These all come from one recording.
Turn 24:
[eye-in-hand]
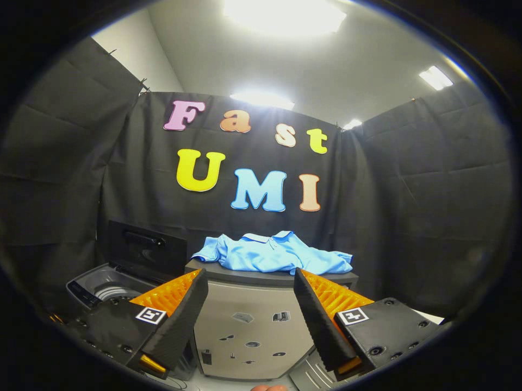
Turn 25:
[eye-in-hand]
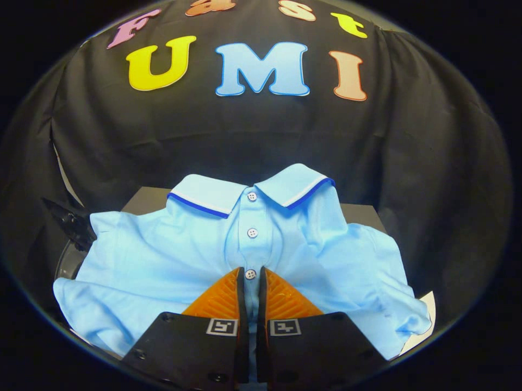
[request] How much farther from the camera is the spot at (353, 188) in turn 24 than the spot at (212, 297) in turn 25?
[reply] 1.021 meters.
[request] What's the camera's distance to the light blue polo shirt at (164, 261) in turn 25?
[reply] About 0.140 meters.
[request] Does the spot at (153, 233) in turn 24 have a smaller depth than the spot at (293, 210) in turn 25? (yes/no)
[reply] No.
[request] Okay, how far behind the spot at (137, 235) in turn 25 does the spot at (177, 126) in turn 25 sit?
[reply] About 0.466 meters.
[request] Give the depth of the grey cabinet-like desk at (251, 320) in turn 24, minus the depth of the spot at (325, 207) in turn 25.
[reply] 0.115 meters.
